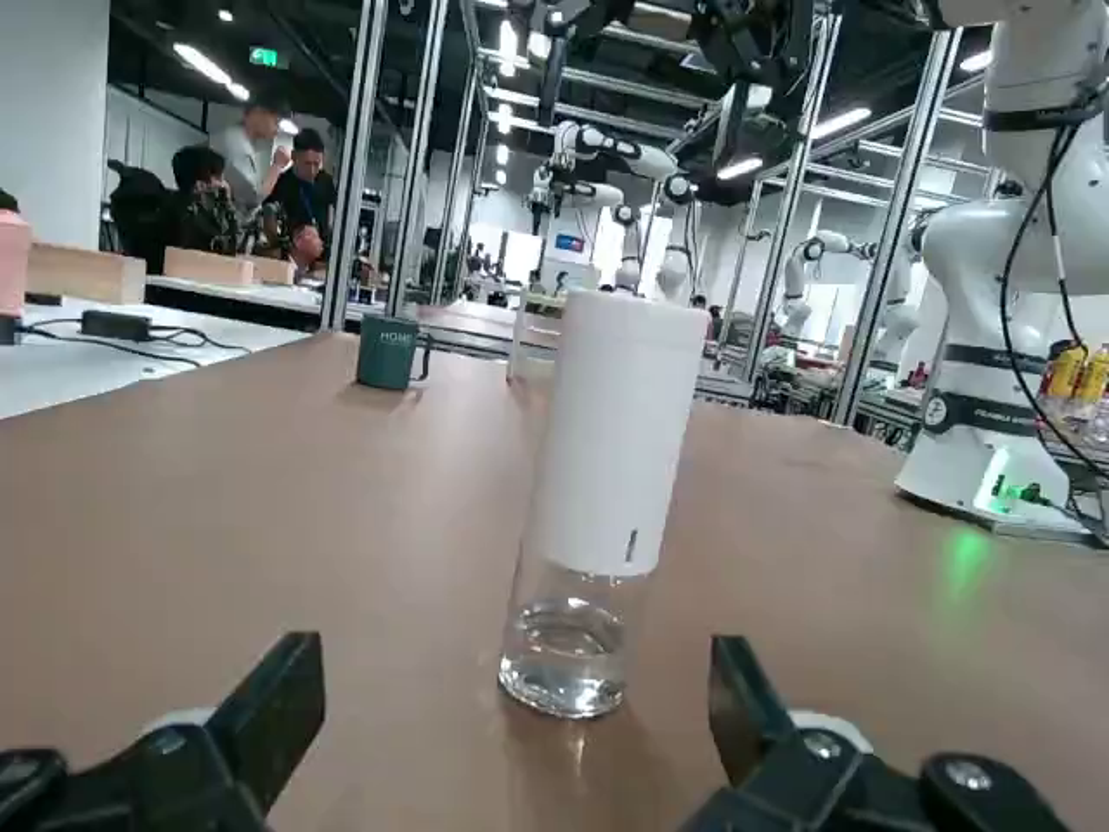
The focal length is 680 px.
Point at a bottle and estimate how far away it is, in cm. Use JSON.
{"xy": [629, 351], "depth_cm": 25.1}
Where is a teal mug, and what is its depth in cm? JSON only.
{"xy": [390, 338], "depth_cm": 93.4}
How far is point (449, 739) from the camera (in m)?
0.27
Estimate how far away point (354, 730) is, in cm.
26.0
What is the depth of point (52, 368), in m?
0.74
